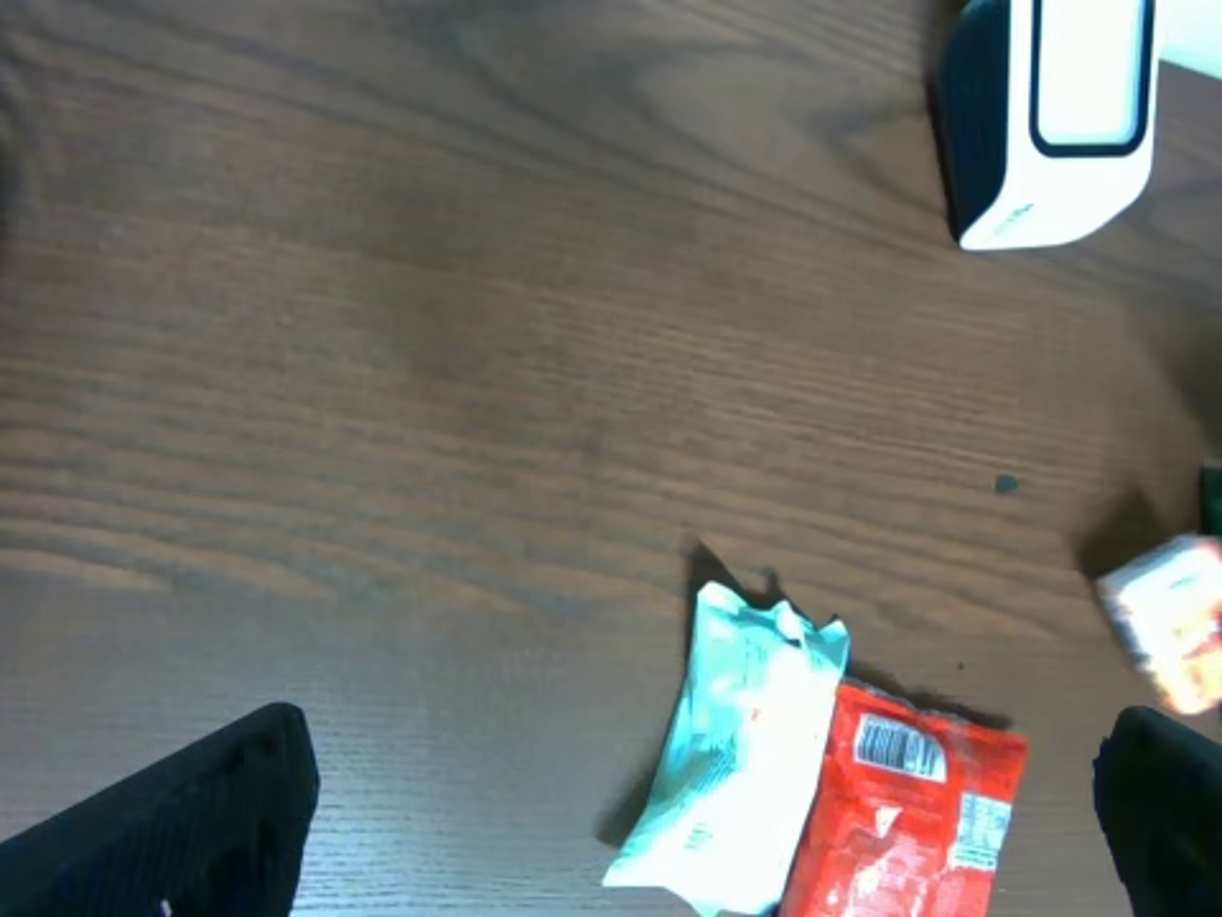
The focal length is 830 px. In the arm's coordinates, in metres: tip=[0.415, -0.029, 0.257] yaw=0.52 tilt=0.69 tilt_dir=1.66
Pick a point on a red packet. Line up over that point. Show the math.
Red packet: at (922, 773)
Spot straight below the gripper: (484, 634)
Gap right in the image ≈ 0.188 m
Gap up in the image ≈ -0.059 m
Image right, in the arm's axes = (cos(yaw), sin(yaw)) = (cos(0.52), sin(0.52)) = (0.868, 0.497)
Image up, in the arm's axes = (-sin(yaw), cos(yaw)) = (-0.497, 0.868)
Move = gap right × image right + gap up × image up = 0.188 × (0.868, 0.497) + (-0.059) × (-0.497, 0.868) = (0.193, 0.042) m
New position = tip + move = (0.415, -0.029) + (0.193, 0.042) = (0.608, 0.013) m
Distance to move = √(0.193² + 0.042²) = 0.198 m
Lined up before moving (within 0.02 m)? 0.198 ≥ 0.02, so no
